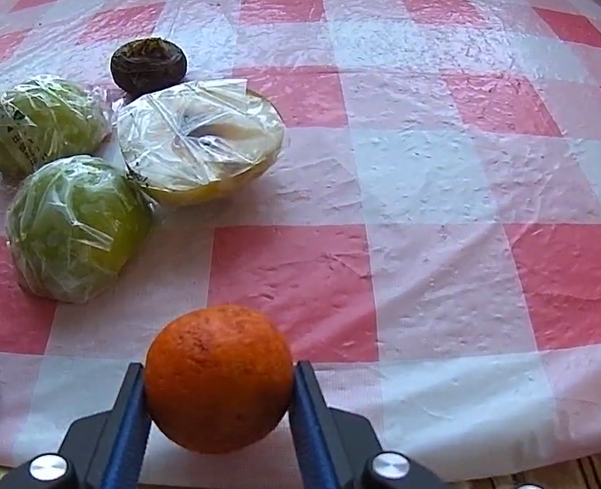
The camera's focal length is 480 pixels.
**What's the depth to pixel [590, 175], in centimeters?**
20.1 cm

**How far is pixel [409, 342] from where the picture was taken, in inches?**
6.0 in

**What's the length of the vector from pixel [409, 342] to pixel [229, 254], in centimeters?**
7.1 cm

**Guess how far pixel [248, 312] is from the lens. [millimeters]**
116 mm

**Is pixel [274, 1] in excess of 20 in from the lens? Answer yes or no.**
No

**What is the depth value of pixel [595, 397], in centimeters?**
13.6 cm

